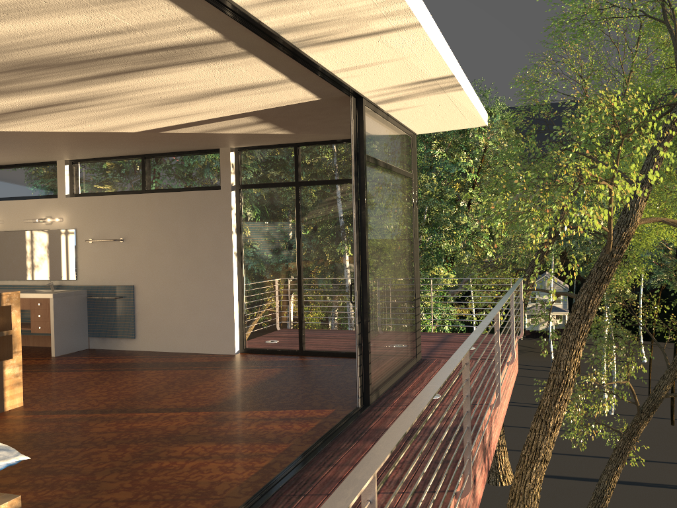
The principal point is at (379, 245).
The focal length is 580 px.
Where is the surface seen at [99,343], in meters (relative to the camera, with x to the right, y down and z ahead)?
(-3.62, 1.27, 7.56)

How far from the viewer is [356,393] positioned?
512 cm

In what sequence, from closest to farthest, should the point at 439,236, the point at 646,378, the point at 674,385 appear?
1. the point at 439,236
2. the point at 674,385
3. the point at 646,378

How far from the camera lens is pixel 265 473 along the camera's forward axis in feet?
11.1

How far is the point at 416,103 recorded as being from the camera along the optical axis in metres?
5.27

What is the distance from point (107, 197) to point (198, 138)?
2672mm

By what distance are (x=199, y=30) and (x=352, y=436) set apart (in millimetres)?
2696

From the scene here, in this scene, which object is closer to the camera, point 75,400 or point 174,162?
point 75,400

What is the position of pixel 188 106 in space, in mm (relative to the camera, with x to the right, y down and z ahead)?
(-1386, -1003, 4237)

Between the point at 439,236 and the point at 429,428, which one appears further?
the point at 439,236

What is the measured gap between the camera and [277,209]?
691 cm

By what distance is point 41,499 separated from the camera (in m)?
3.11

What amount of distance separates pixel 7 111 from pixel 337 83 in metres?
2.15

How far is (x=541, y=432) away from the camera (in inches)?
327

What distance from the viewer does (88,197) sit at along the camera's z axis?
757 centimetres

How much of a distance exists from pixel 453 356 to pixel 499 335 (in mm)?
1930

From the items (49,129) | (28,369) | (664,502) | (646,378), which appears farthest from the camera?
(646,378)

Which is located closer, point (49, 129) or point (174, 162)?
point (49, 129)

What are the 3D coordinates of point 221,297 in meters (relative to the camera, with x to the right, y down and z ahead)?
(-1.89, 0.63, 7.02)

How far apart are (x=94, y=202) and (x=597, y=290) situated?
7.10 metres

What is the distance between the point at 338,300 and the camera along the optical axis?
670cm

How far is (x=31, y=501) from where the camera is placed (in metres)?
3.09

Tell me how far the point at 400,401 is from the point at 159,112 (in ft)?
9.57
